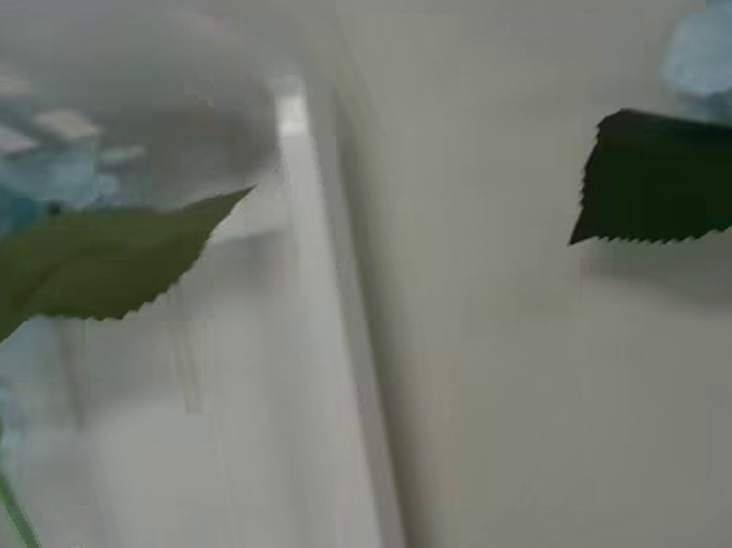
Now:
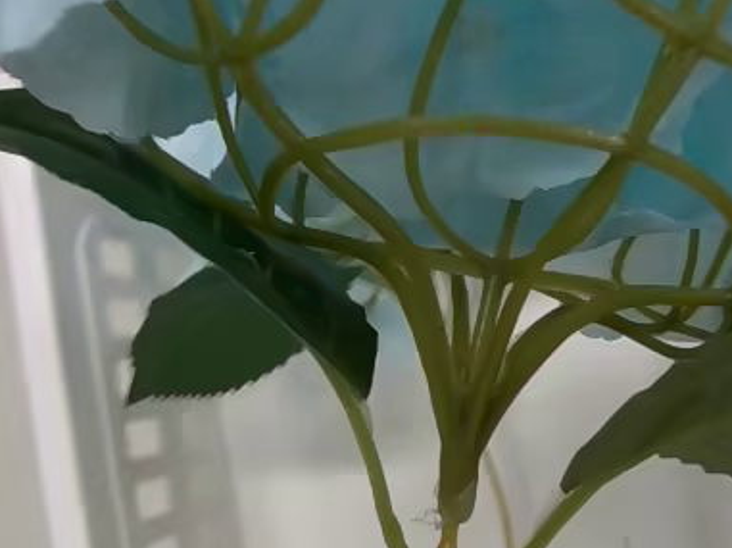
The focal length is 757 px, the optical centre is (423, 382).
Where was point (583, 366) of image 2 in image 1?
[196, 471]
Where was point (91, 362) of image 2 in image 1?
out of view
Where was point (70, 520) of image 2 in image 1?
out of view
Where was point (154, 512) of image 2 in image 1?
out of view
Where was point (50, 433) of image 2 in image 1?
out of view
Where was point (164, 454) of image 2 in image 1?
out of view
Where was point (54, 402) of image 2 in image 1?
out of view
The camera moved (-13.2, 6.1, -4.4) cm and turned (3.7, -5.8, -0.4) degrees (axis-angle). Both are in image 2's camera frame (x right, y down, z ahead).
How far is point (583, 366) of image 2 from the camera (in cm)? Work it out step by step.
Match in image 1: (196, 471)
Lens distortion: small
Corrected for the turn = (196, 471) rotated by (-3.7, 5.8, 0.4) degrees = (275, 517)
Parallax in x = 275 - 583 = -308 px
Pixels from centre = 275 - 423 = -148 px
Depth = (focal length * move right - pixels from centre * move ahead) / parallax = (757 * (-13.2) - (-148) * (-4.4)) / (-308) = (-9992.4 - 651.2) / (-308) = -10643.6 / (-308) = 34.6 cm
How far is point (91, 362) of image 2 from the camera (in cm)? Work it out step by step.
Match in image 1: out of view, so can't triangulate
Depth by eye ~ 30.8 cm
